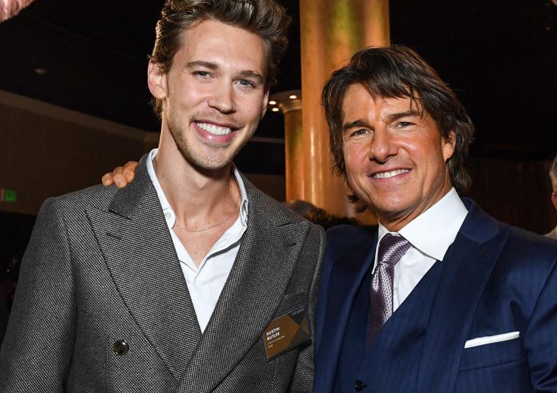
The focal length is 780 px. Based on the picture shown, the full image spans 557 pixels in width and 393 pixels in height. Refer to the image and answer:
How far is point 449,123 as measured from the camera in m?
1.99

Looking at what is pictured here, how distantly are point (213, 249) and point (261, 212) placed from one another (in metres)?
0.20

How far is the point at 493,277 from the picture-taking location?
65.7 inches

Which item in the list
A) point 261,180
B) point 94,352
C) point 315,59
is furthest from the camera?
point 261,180

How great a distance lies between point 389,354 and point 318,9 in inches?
184

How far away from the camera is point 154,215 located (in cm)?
197

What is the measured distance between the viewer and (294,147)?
11.7 metres

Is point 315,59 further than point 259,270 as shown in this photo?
Yes

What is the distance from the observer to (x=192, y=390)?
1.80 m

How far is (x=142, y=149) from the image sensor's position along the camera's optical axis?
530 inches

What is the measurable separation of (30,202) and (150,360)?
9859 mm

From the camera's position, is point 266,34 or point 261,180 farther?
point 261,180

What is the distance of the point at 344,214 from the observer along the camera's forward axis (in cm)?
601

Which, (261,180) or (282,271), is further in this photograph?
(261,180)

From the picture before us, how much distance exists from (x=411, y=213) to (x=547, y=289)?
429 millimetres

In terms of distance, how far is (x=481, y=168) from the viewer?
53.8ft

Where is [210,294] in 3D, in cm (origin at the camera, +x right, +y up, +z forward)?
(-17, -25, 198)

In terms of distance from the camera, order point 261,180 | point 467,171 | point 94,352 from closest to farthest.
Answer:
point 94,352
point 467,171
point 261,180

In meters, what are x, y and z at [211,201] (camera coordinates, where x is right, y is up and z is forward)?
(-0.18, -0.01, 2.09)

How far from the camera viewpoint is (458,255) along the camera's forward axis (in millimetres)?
1767

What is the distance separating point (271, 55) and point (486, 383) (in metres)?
1.06

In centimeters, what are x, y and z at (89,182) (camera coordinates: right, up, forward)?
(-291, 22, 1213)

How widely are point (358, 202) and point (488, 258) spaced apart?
80cm
